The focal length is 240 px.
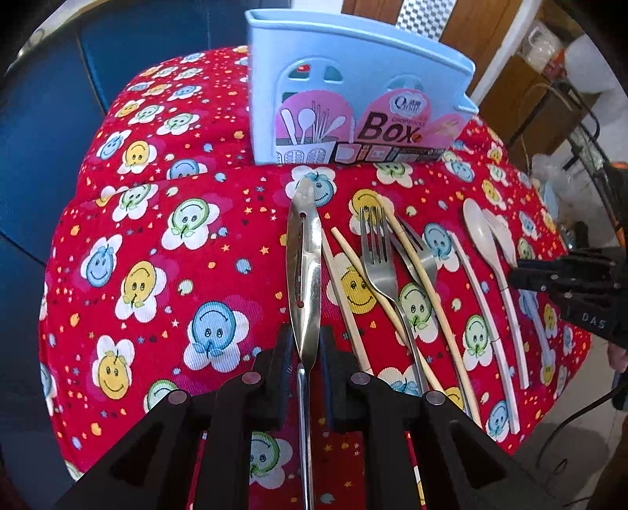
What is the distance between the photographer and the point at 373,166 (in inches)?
7.06

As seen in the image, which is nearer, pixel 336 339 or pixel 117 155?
pixel 336 339

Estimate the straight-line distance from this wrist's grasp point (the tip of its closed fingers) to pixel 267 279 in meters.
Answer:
0.037

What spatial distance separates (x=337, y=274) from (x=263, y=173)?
0.288 ft

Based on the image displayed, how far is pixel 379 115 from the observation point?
0.442ft

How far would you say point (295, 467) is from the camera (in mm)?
98

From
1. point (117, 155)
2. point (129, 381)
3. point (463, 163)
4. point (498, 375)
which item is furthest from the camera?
point (463, 163)

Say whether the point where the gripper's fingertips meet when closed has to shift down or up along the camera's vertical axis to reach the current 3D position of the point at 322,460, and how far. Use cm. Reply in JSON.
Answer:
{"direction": "down", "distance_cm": 6.9}

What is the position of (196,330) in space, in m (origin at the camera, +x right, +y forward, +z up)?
(-0.061, 0.119, -0.034)

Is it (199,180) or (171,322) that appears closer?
(171,322)

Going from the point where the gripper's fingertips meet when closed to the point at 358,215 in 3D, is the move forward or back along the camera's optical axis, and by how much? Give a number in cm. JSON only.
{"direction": "forward", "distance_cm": 2.8}

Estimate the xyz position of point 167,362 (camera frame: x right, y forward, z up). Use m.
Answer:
(-0.077, 0.110, -0.051)

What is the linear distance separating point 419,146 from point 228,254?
176 mm

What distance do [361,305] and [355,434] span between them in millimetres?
75

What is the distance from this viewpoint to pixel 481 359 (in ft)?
0.426

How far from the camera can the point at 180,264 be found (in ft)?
0.428

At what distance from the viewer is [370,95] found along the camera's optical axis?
0.119 meters

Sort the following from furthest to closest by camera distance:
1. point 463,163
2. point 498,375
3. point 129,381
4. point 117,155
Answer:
point 463,163 → point 117,155 → point 498,375 → point 129,381

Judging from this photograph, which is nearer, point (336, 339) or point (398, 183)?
point (336, 339)

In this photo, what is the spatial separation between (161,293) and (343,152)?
15.7 centimetres

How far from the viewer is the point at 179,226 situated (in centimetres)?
13.9

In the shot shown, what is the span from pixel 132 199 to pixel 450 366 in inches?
9.85

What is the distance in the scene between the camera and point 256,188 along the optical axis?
15.3 cm

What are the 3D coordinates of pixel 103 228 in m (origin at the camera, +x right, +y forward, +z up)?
(-0.153, 0.130, 0.030)

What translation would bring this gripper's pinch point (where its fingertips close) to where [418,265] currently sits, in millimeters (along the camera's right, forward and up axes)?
(69, 10, 37)

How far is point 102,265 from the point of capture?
0.120 m
